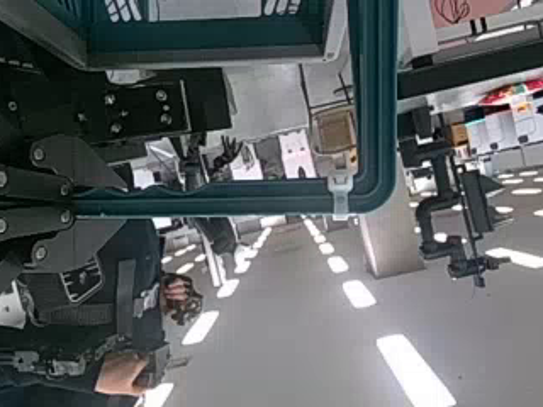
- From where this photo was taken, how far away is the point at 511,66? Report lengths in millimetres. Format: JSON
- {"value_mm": 1292}
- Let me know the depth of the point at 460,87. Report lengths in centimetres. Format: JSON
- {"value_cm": 131.9}
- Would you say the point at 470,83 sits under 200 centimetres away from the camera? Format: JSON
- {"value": true}
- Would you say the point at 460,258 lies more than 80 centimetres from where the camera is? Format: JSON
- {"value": true}
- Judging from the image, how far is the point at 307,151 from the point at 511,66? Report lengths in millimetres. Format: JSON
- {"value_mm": 4858}
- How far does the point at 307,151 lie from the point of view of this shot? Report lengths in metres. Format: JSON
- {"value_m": 6.129}
